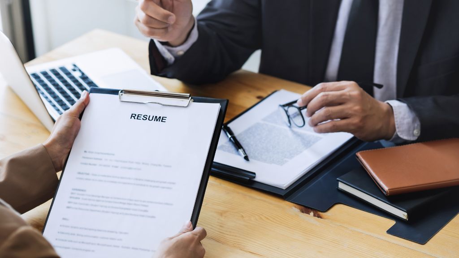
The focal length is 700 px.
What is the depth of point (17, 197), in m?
1.111
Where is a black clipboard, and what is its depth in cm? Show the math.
Position in the image: (209, 154)
Edge pixels: (64, 163), (217, 141)
Apparent size = sqrt((217 - 64)^2 + (163 - 141)^2) = 155 px
Real size: about 24.7 cm
Depth = focal length * real size / apparent size = 700 * 24.7 / 155 = 111.5 cm
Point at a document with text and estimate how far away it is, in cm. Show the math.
Position in the image: (275, 144)
Edge pixels: (219, 141), (350, 138)
Apparent size = sqrt((350 - 219)^2 + (141 - 138)^2) = 131 px
Real size: about 24.3 cm
Depth = focal length * real size / apparent size = 700 * 24.3 / 131 = 129.8 cm
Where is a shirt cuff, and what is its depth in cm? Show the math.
Position in the image: (179, 49)
Edge pixels: (162, 56), (197, 33)
Apparent size = sqrt((197 - 162)^2 + (56 - 33)^2) = 42 px
Real size: about 9.1 cm
Depth = focal length * real size / apparent size = 700 * 9.1 / 42 = 151.7 cm
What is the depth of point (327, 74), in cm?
168.4
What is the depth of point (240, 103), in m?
1.466
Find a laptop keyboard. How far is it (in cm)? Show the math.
Position in the image: (61, 86)
Edge pixels: (35, 87), (96, 85)
Apparent size = sqrt((96 - 35)^2 + (87 - 85)^2) = 61 px
Real size: about 12.8 cm
Depth = focal length * real size / apparent size = 700 * 12.8 / 61 = 146.9 cm
